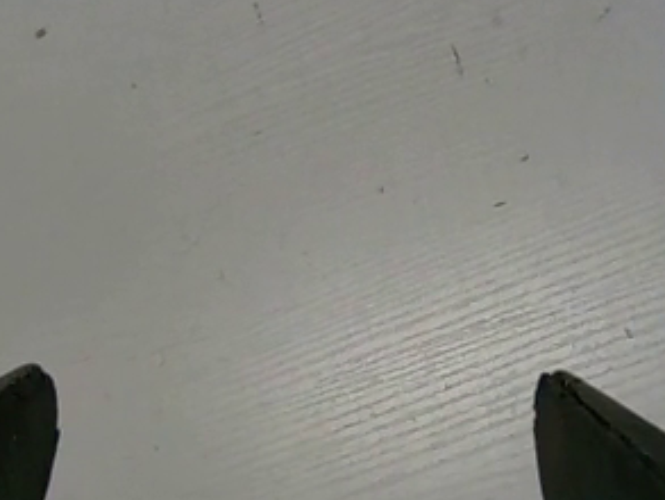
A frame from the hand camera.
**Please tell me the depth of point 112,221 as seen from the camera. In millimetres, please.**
430 mm

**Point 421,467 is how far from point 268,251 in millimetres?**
117 mm

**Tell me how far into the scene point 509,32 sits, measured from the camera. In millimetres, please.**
387 mm

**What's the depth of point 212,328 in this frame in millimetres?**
397 mm

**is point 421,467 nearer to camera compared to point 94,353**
Yes

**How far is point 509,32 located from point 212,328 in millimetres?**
183 mm

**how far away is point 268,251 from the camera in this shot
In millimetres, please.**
397 mm

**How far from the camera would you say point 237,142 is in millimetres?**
418 mm

